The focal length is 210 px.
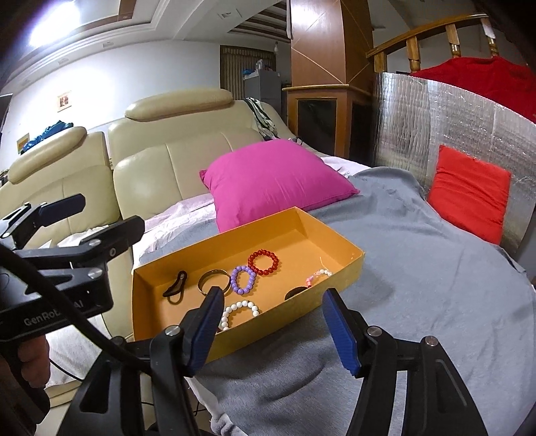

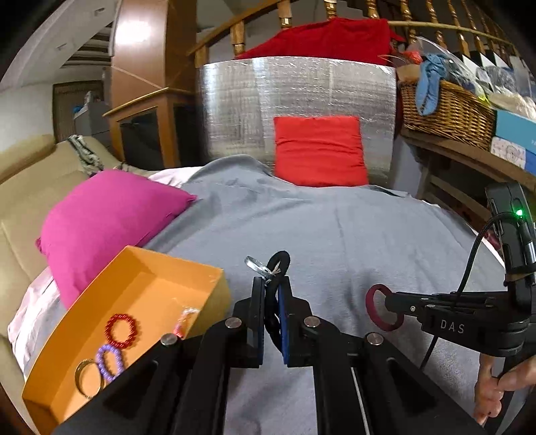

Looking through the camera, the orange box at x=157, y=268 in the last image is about 29.5 centimetres away.
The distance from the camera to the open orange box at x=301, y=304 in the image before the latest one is 27.4 centimetres.
